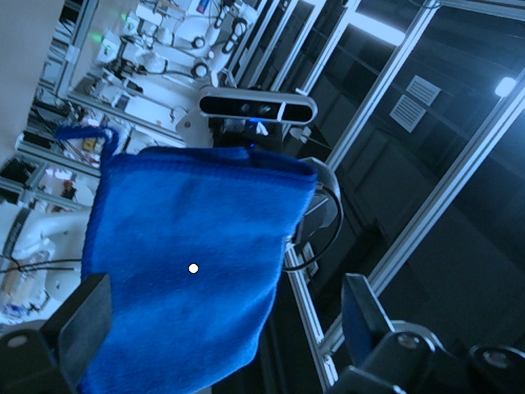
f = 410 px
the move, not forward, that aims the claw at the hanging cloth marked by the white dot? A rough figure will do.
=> 2 cm left / 0 cm up
